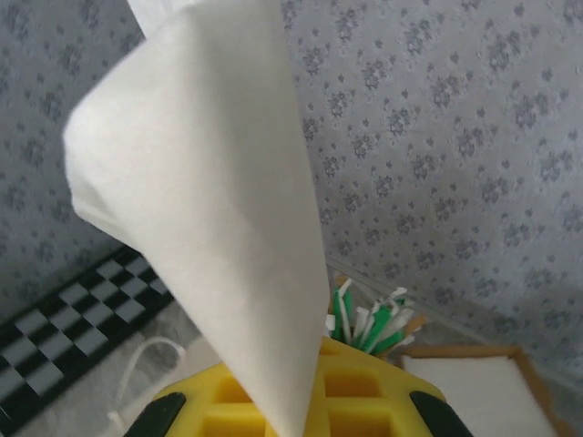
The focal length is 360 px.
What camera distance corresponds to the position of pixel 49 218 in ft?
2.237

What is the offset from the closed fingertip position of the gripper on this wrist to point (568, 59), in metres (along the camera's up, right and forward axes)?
(0.230, 0.336, 0.337)

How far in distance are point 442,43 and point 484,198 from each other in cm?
24.9

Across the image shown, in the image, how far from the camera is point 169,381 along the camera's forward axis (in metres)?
0.338

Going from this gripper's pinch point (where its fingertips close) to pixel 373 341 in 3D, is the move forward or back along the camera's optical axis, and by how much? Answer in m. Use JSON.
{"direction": "forward", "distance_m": 0.399}

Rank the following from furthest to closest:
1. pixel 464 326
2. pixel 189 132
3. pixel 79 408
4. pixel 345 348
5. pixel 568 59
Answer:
1. pixel 464 326
2. pixel 79 408
3. pixel 568 59
4. pixel 345 348
5. pixel 189 132

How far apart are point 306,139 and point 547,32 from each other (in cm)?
41.4

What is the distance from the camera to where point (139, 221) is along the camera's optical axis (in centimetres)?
4.9

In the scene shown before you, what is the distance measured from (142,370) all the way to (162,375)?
0.037 metres

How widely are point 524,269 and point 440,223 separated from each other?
0.152 meters

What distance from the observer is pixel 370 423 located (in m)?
0.059

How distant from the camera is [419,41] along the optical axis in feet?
1.686

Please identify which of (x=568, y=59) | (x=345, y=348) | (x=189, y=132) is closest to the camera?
(x=189, y=132)

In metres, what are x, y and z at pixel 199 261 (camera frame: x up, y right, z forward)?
(-0.006, -0.013, 0.049)

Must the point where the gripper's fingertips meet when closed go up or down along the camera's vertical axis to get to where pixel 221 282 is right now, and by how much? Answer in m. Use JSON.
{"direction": "up", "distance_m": 0.027}

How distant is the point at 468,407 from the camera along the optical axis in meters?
0.561

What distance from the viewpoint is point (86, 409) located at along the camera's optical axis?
563 millimetres

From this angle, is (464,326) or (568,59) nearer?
(568,59)

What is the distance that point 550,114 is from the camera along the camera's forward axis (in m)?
0.467

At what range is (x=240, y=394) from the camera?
0.071 m

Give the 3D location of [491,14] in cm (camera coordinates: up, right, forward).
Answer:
(26.2, 25.4, 45.0)

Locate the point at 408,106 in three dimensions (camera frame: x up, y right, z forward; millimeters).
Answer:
(182, 186, 570)

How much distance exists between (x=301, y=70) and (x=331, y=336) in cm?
46.6

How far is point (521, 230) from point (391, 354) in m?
0.301

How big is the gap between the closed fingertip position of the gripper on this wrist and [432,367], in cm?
61.4

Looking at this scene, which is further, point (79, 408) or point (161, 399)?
point (79, 408)
